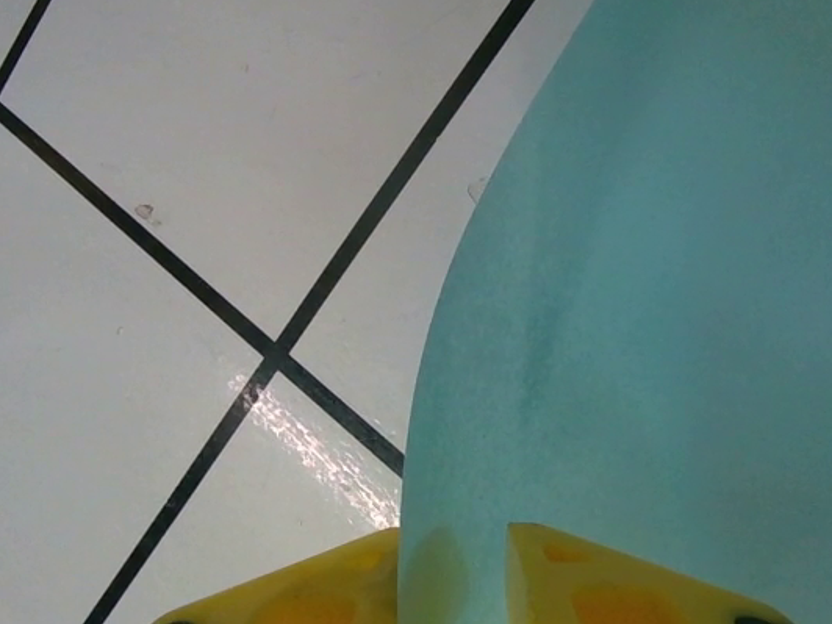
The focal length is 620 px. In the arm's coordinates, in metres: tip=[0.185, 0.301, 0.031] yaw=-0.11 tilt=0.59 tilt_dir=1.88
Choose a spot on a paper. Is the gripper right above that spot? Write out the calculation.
Paper: pixel (685, 362)
Going straight down, the gripper lands at: (479, 536)
Error right in the image ≈ 0.034 m
Error up in the image ≈ 0.029 m
Image right, in the arm's axes = (cos(yaw), sin(yaw)) = (cos(-0.11), sin(-0.11)) = (0.994, -0.110)
Image up, in the arm's axes = (-sin(yaw), cos(yaw)) = (0.110, 0.994)
Move = error right × image right + error up × image up = 0.034 × (0.994, -0.110) + 0.029 × (0.110, 0.994) = (0.037, 0.025) m
New position = tip + move = (0.185, 0.301) + (0.037, 0.025) = (0.222, 0.326) m
Length of the move = √(0.037² + 0.025²) = 0.045 m
Lined up (within 0.02 m)? 0.045 ≥ 0.02, so no
